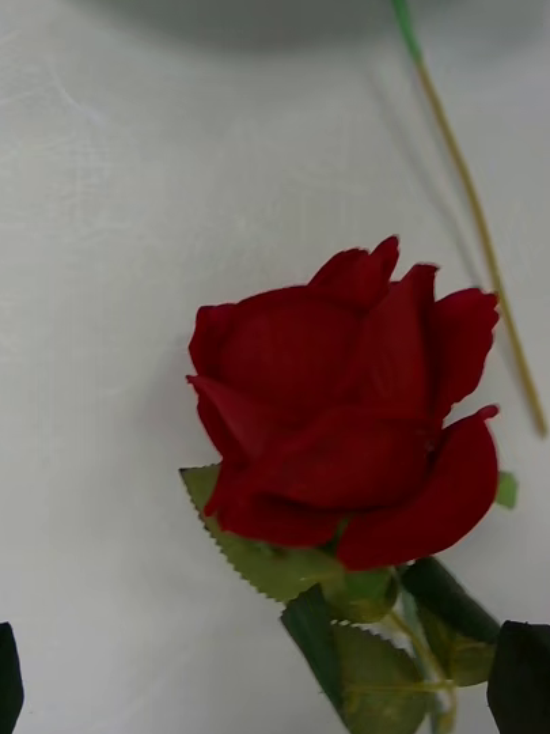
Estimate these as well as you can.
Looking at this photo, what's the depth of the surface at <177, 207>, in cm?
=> 18.3 cm
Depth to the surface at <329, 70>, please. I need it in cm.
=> 19.2 cm
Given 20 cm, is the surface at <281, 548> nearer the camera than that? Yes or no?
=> Yes
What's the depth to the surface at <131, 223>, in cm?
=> 18.2 cm
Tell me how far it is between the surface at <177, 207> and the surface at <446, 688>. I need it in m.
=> 0.185 m
